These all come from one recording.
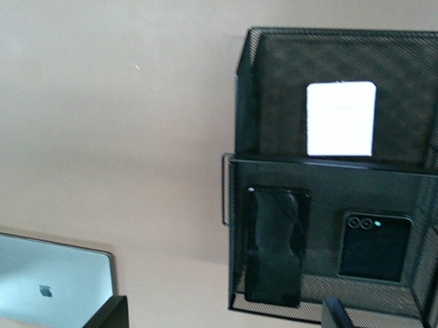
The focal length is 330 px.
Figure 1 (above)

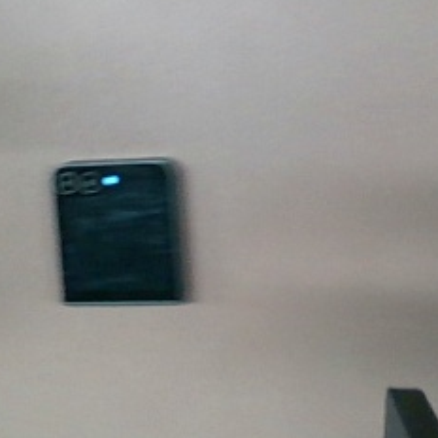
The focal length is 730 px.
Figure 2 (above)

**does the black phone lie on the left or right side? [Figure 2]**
Left

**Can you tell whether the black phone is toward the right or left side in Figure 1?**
Right

